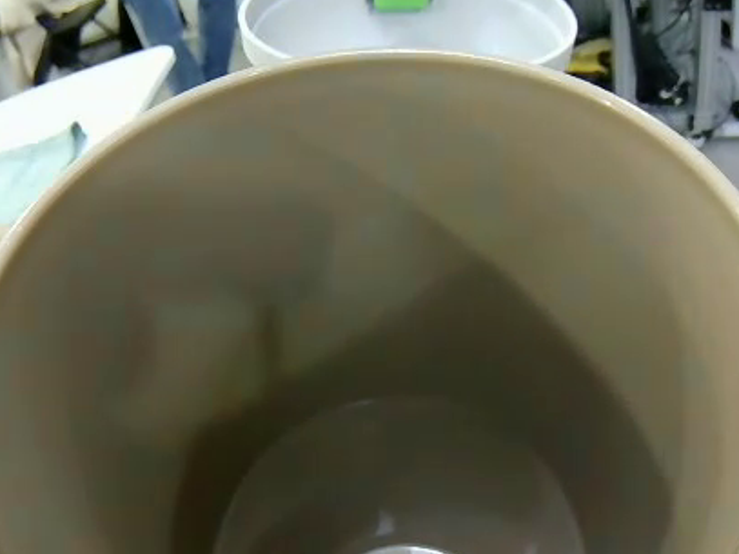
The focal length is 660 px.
Of the spot at (86, 97) and the spot at (151, 29), the one sitting further away is the spot at (151, 29).
From the viewpoint of this photo, the spot at (4, 218) is 0.82 m away.
The spot at (660, 9) sits 2.00 m from the camera.
